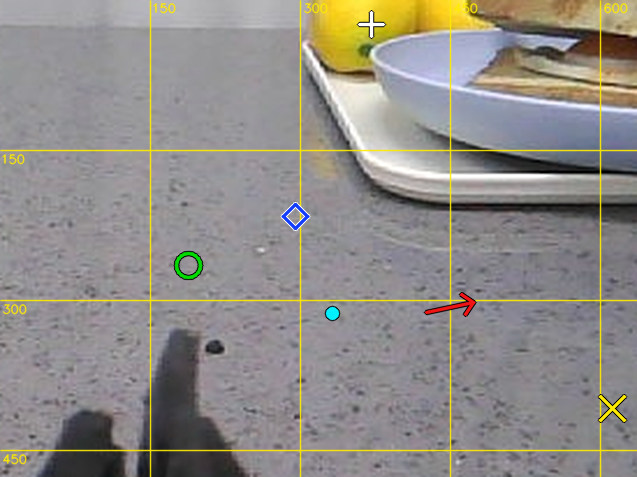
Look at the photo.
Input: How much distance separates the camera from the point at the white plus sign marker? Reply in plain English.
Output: Approximately 0.630m.
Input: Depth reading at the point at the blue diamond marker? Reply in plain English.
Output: Approximately 0.455m.
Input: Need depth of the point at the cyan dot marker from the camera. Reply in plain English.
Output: Maybe 0.374m.
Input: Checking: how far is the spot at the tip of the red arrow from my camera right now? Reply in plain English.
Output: It's about 0.388m away.
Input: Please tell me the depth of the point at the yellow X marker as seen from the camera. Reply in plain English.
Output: I'd say 0.329m.
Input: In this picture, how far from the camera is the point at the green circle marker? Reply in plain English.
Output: That's 0.402m.
